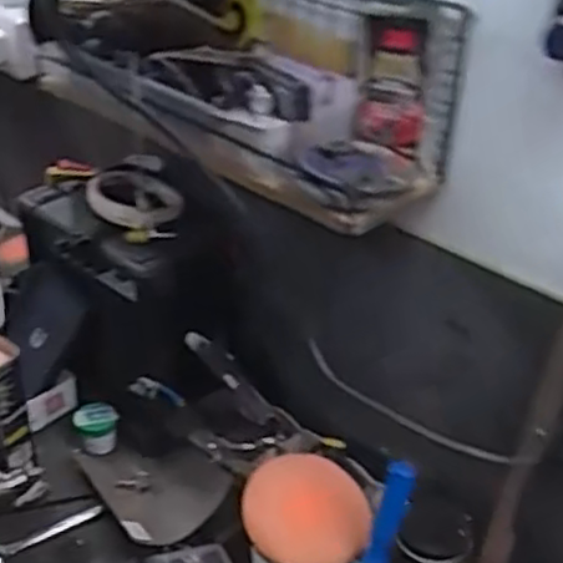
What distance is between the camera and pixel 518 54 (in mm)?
656

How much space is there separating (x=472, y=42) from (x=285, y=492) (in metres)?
0.441

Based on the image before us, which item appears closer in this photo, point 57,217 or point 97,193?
point 97,193

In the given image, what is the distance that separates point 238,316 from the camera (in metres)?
0.977

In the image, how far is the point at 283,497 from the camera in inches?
32.69

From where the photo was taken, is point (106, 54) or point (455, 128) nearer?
point (455, 128)

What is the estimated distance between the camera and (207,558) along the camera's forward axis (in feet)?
2.790

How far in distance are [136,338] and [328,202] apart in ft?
1.316

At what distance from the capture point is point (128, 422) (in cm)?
99.4

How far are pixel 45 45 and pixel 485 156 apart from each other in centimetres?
46.9

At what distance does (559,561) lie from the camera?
749 mm

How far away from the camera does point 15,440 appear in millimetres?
879

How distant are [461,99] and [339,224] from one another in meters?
0.142

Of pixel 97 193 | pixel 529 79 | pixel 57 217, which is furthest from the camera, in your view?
pixel 57 217

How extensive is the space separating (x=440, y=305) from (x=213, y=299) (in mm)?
274

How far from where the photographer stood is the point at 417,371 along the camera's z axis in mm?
834

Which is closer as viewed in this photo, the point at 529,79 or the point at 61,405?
the point at 529,79

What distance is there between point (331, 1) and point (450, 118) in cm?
14.7

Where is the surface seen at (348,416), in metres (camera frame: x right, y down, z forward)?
(0.077, 0.157, 0.985)

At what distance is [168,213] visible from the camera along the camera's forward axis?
905 millimetres

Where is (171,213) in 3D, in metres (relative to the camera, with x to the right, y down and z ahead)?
(-0.117, -0.072, 0.904)

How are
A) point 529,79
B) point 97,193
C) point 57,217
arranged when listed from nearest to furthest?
point 529,79 → point 97,193 → point 57,217

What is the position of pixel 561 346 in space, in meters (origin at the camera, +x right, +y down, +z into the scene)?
(0.222, 0.053, 0.698)
